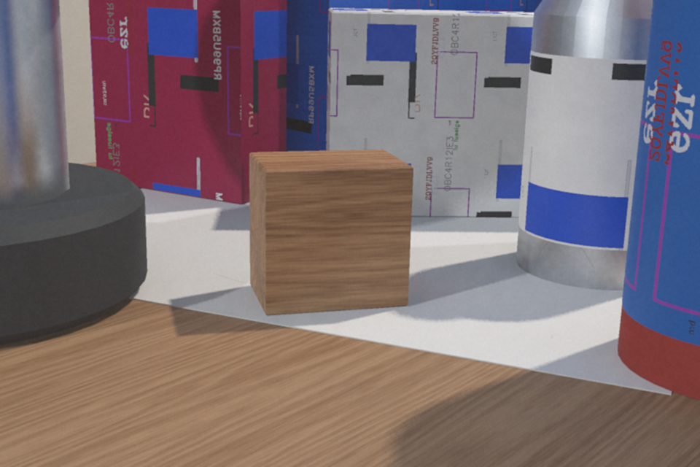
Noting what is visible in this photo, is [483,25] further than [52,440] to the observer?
Yes

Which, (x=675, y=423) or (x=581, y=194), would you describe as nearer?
(x=675, y=423)

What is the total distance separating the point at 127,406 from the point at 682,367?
0.481 feet

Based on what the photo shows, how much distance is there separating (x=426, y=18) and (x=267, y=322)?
0.583 ft

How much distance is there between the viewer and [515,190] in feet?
1.441

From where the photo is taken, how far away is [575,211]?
0.338 m

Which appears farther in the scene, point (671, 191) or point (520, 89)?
point (520, 89)

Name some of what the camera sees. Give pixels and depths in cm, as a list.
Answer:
- block (329, 230): 30.5 cm

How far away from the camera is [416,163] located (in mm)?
433

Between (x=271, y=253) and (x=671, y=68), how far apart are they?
132mm

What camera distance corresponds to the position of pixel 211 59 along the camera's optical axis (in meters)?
0.445

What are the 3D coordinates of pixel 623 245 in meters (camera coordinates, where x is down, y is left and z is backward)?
(0.004, -0.097, -0.337)

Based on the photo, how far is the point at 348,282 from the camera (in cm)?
31.2

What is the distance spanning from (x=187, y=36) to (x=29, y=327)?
0.688 feet

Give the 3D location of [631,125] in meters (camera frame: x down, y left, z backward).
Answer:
(-0.037, -0.097, -0.326)

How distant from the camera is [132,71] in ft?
1.546

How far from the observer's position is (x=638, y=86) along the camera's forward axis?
32.3 centimetres

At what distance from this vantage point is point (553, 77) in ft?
1.100
